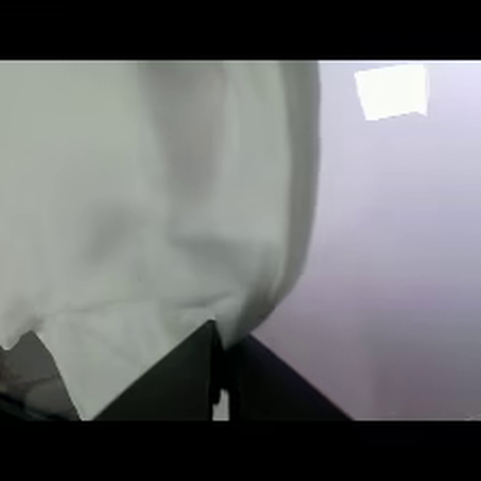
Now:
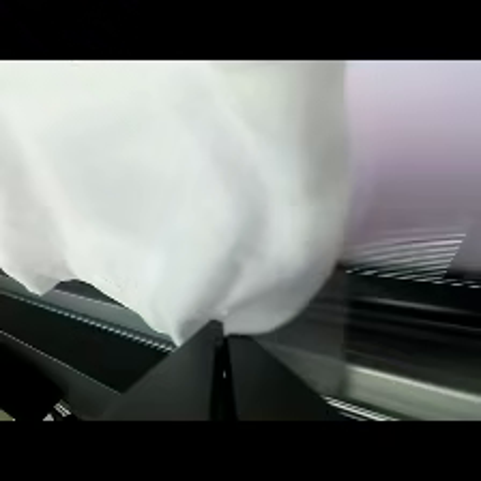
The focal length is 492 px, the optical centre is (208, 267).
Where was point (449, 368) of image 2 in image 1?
out of view
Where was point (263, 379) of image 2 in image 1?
on the gripper
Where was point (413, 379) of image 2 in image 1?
out of view
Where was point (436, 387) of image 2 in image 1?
out of view
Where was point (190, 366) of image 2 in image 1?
on the gripper
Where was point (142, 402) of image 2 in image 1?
on the gripper
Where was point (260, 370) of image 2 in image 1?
on the gripper
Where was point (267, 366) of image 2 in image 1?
on the gripper
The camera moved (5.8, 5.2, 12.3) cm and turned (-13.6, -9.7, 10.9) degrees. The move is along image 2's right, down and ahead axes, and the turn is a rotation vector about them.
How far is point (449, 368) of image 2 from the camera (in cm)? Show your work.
In image 1: out of view, so can't triangulate
Depth by eye ≈ 15.5 cm
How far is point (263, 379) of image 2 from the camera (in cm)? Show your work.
In image 1: it moves with the camera, so can't triangulate
Depth by eye ≈ 11.8 cm
